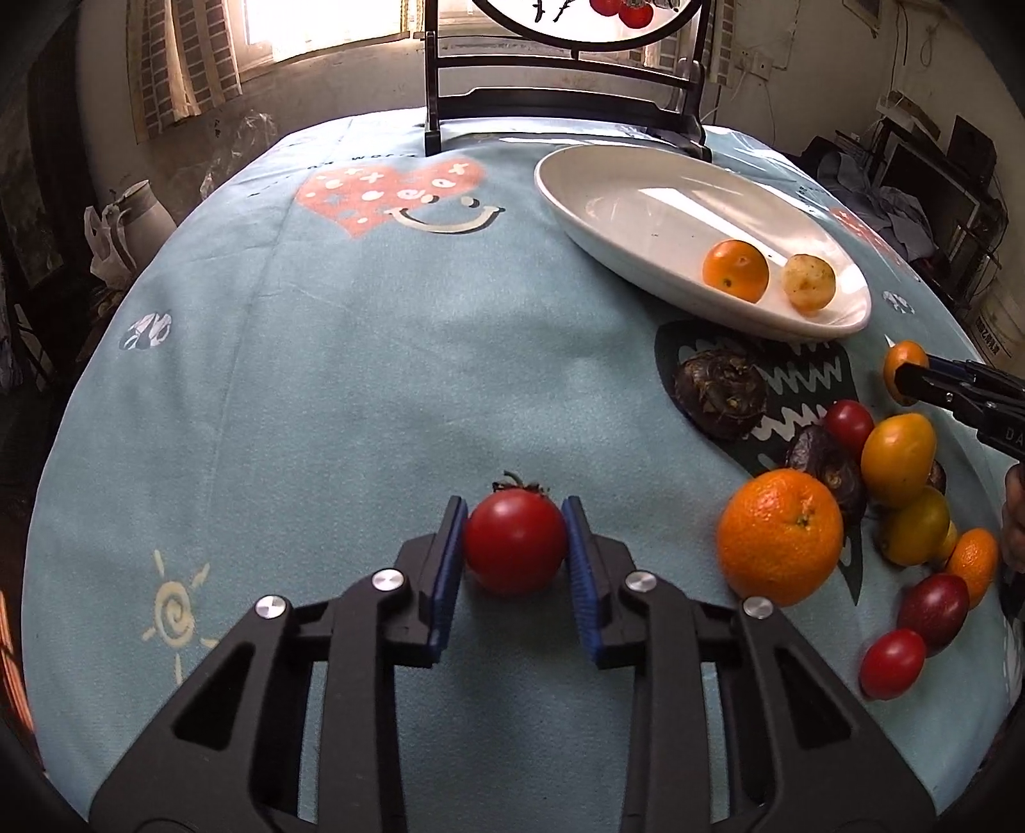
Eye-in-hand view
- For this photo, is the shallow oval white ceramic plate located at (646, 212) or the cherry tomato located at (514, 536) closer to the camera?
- Looks like the cherry tomato.
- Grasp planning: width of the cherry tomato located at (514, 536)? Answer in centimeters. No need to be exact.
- My estimate is 3 centimeters.
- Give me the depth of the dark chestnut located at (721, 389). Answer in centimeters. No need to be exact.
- That's 14 centimeters.
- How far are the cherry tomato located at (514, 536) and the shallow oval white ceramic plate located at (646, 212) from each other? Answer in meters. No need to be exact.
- Straight line: 0.26 meters.
